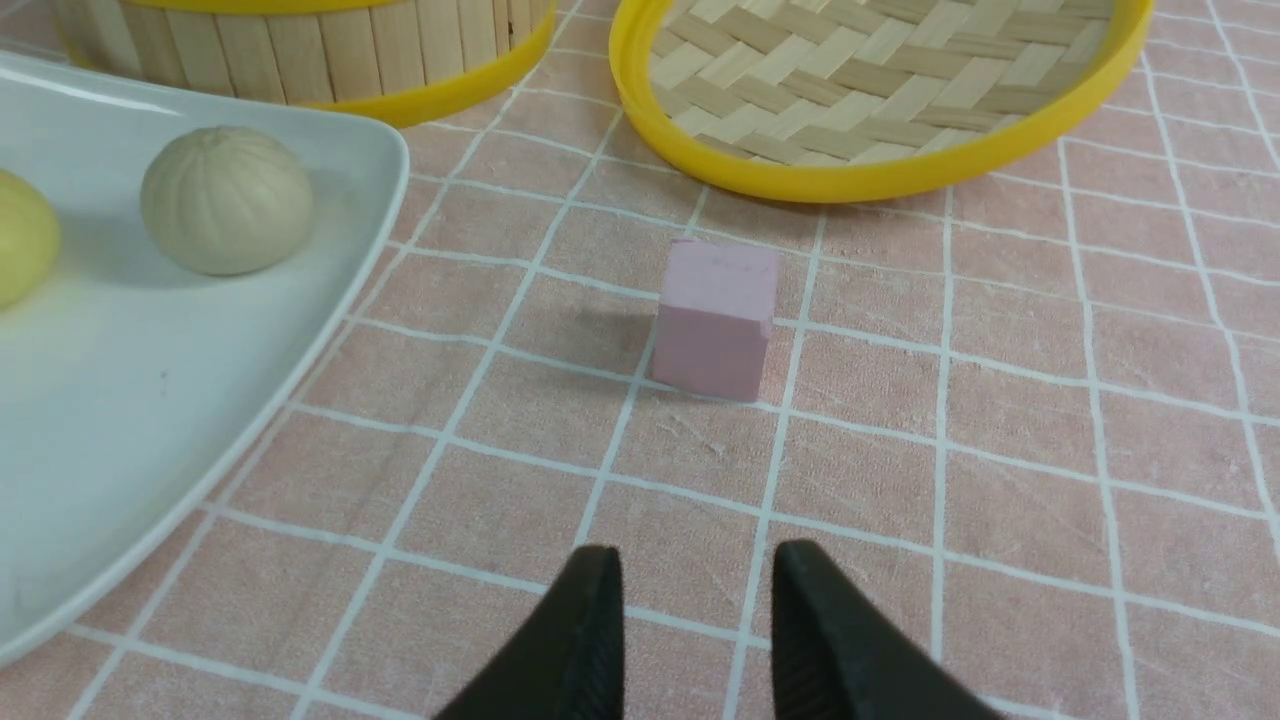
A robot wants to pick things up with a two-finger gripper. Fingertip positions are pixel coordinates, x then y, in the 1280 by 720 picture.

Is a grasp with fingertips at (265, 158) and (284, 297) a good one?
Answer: Yes

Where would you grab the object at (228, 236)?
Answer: [[133, 248], [339, 212]]

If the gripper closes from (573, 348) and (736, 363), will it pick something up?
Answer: No

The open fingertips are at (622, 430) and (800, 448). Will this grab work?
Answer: No

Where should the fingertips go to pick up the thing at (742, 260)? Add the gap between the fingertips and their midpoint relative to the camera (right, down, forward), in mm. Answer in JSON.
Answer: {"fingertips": [[625, 328], [800, 355]], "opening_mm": 56, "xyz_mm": [17, -11, 288]}

